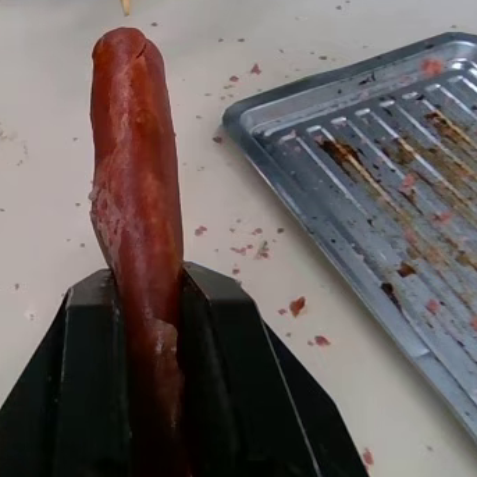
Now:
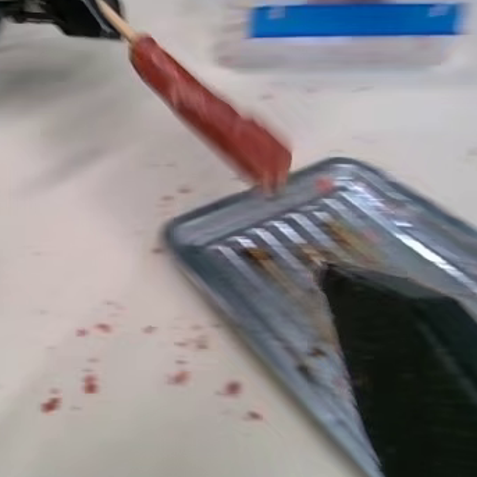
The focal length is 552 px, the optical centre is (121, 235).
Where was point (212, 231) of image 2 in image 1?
[285, 119]
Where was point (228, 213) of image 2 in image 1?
[307, 98]
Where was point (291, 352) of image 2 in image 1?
[374, 267]
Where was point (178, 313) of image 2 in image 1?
[237, 214]
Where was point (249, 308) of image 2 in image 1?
[326, 211]
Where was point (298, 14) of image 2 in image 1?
out of view
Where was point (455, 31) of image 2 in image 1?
out of view
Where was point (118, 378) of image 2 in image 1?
hidden
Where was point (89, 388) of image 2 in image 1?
hidden
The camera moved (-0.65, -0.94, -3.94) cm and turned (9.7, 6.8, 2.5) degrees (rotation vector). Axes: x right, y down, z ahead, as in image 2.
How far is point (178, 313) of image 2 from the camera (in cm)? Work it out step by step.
In image 1: (237, 214)
Lens distortion: small
Without the rotation = (237, 214) rotated by (-9.7, -6.8, -2.5) degrees = (171, 304)
Shift in y = 304 - 313 = -9 px, too small to triangulate
Depth ≈ 24.6 cm
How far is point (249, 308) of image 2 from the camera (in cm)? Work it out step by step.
In image 1: (326, 211)
Lens distortion: small
Without the rotation = (326, 211) rotated by (-9.7, -6.8, -2.5) degrees = (256, 297)
Shift in y = 297 - 308 = -11 px
Pixels from centre = 297 - 235 = 62 px
Depth = (focal length * move down - pixels from centre * move ahead) / shift = (552 * (-0.94) - 62 * (-3.94)) / (-11) = (-518.88 - (-244.28)) / (-11) = -274.6 / (-11) = 25.0 cm
